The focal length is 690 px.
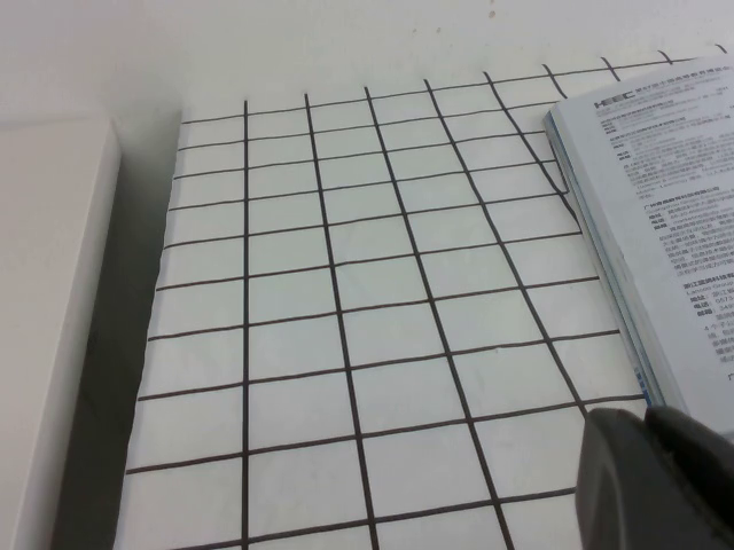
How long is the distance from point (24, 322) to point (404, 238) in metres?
0.22

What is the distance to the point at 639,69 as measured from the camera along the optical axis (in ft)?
1.86

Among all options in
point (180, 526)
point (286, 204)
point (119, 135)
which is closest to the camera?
point (180, 526)

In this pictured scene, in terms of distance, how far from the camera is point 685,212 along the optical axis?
1.359 ft

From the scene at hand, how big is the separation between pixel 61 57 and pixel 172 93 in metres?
0.08

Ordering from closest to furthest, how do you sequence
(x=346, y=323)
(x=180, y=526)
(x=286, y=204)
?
1. (x=180, y=526)
2. (x=346, y=323)
3. (x=286, y=204)

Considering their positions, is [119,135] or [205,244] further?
[119,135]

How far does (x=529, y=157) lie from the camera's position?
1.556 feet

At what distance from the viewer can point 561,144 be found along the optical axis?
48.2cm

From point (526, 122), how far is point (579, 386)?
255mm

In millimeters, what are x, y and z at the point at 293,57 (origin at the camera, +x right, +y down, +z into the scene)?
(-55, -179, 549)

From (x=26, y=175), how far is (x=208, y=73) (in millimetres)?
155

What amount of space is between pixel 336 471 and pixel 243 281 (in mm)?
141

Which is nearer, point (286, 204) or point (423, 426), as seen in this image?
point (423, 426)

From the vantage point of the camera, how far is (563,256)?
39.2 centimetres

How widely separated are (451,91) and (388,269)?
0.23 m

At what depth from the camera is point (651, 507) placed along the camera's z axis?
0.263 ft

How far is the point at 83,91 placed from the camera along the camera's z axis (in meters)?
0.54

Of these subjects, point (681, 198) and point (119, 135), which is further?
point (119, 135)

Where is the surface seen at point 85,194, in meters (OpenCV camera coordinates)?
(-0.187, -0.061, 0.470)

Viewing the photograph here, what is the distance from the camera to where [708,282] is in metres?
0.37

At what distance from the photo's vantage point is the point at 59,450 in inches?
12.87

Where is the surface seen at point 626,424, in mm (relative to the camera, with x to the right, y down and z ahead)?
(39, 21, 102)
